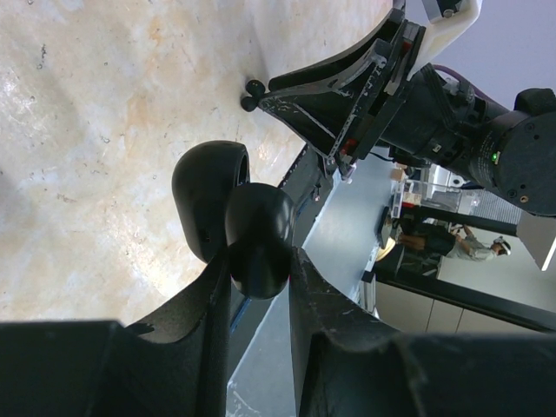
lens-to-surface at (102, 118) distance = 20.1 cm
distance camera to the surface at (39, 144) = 17.4 cm
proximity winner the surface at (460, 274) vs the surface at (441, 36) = the surface at (441, 36)
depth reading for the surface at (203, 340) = 7.1 cm
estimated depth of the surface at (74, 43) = 17.7 cm
